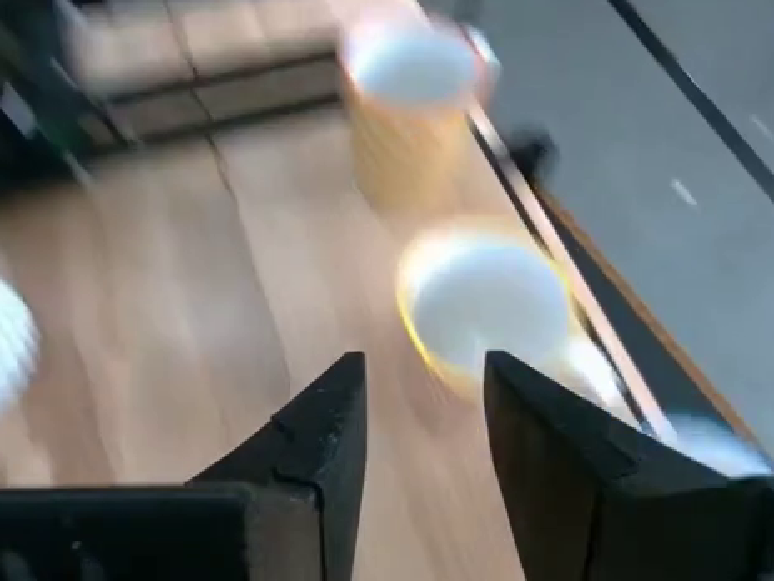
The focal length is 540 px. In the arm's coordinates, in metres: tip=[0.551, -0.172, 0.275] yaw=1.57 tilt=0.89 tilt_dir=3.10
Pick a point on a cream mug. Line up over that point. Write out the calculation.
Cream mug: at (482, 306)
Spot straight below the gripper: (378, 519)
Error right in the image ≈ 0.051 m
Error up in the image ≈ 0.096 m
Image right, in the arm's axes = (cos(yaw), sin(yaw)) = (cos(1.57), sin(1.57)) = (0.001, 1.000)
Image up, in the arm's axes = (-sin(yaw), cos(yaw)) = (-1.000, 0.001)
Move = error right * image right + error up * image up = 0.051 * (0.001, 1.000) + 0.096 * (-1.000, 0.001) = (-0.096, 0.051) m
New position = tip + move = (0.551, -0.172) + (-0.096, 0.051) = (0.455, -0.121) m
Distance to move = sqrt((-0.096)^2 + 0.051^2) = 0.109 m
Already lined up (within 0.02 m)? 0.109 >= 0.02, so no
